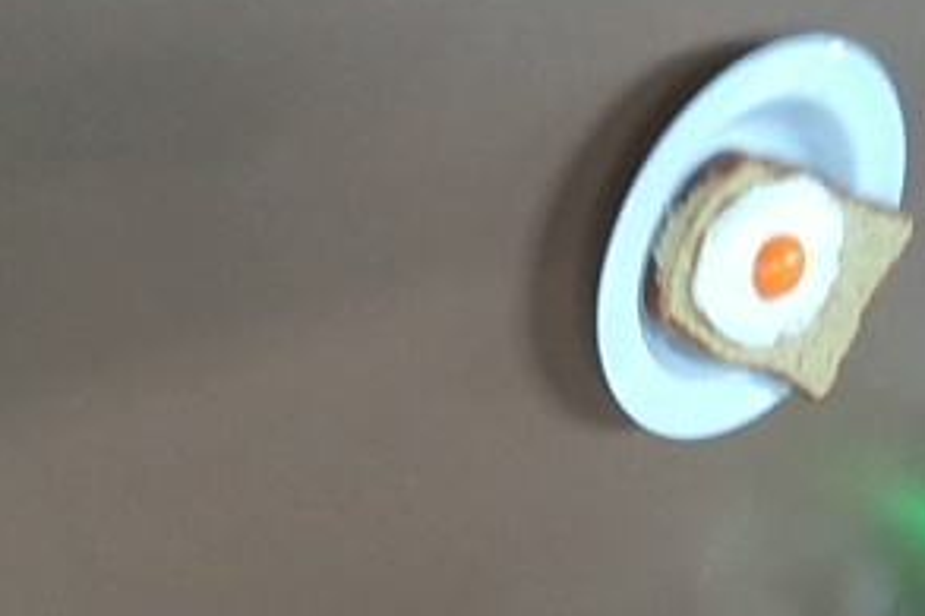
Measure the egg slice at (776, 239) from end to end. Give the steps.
True size: about 9.0 cm
Opposite edges: (742, 342), (797, 177)
Size in pixels = sqrt((797 - 742)^2 + (342 - 177)^2) = 174 px
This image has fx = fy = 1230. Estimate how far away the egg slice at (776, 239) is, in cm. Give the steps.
Distance from the camera = focal length * true size / size in pixels = 1230 * 9.0 / 174 = 63.6 cm
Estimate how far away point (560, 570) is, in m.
0.71
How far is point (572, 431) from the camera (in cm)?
66.9
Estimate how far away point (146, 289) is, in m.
0.49
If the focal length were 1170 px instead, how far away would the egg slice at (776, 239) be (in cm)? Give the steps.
Distance from the camera = focal length * true size / size in pixels = 1170 * 9.0 / 174 = 60.5 cm
